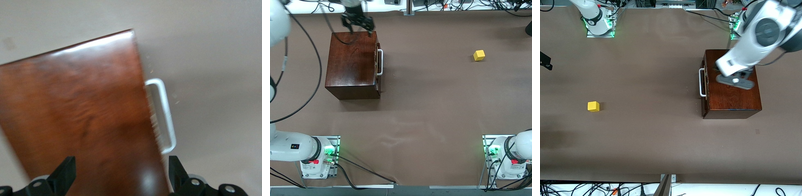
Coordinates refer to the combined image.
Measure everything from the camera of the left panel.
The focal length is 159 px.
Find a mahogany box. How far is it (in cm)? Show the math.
Pixel: (82, 110)
Edges: (9, 143), (149, 112)
Size in the image = √((149 − 9)² + (143 − 112)²) = 143 px
Physical size ≈ 24.9 cm
Distance from the camera = focal length × physical size ÷ size in the image = 159 × 24.9 ÷ 143 = 27.7 cm
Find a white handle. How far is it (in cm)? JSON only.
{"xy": [168, 112], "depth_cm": 48.9}
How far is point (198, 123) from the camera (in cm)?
50.2
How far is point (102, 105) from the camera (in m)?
0.260
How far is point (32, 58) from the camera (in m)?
0.239
